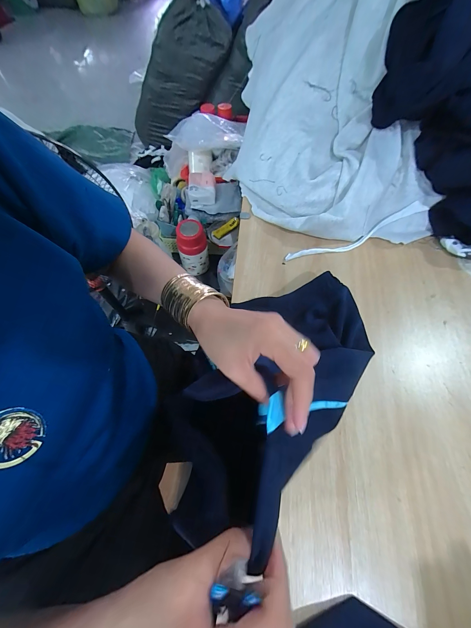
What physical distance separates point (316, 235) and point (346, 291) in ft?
0.536

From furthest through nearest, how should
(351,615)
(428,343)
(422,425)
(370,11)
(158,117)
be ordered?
(158,117), (370,11), (428,343), (422,425), (351,615)

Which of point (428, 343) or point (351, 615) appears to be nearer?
point (351, 615)

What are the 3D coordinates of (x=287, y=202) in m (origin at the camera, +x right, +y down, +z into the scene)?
(0.116, -0.249, 0.551)

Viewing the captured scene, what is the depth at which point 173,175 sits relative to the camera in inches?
39.41

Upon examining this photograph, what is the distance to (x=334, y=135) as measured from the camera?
549 mm

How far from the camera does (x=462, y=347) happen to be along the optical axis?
1.420 ft

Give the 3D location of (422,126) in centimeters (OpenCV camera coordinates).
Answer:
(37.6, -37.9, 50.0)

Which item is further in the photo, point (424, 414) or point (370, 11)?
point (370, 11)

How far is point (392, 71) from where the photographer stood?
0.472 meters

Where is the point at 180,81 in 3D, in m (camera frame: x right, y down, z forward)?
(-0.370, -1.570, 1.677)

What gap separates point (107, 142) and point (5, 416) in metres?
2.819

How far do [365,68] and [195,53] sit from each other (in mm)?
1612

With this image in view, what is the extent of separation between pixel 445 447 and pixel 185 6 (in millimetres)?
2358

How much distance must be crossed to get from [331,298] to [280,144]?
41.2 centimetres

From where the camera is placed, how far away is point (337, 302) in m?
0.431

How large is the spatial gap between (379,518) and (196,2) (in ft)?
7.845

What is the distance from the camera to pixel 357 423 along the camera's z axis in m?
0.371

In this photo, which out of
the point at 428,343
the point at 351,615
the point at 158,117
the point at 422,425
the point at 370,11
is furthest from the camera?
the point at 158,117

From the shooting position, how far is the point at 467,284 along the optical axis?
1.623ft

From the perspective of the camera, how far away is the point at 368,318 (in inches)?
18.23

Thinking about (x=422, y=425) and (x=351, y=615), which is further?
(x=422, y=425)

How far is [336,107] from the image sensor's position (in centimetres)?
56.1
